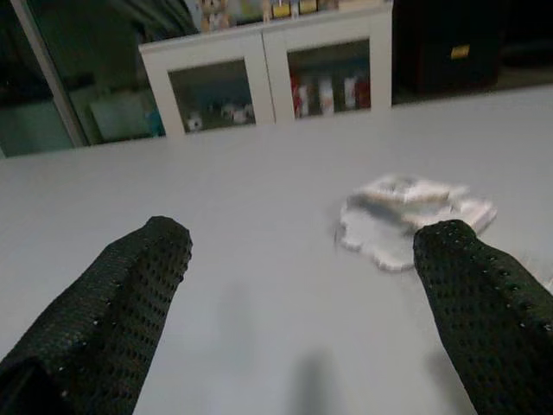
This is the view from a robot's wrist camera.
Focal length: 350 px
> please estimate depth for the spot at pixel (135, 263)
approximately 7.0 cm
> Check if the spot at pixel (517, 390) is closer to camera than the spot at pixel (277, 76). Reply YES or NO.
YES
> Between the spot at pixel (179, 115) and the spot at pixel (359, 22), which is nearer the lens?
the spot at pixel (359, 22)
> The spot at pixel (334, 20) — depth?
approximately 98.1 cm
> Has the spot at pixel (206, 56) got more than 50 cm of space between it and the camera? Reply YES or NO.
YES
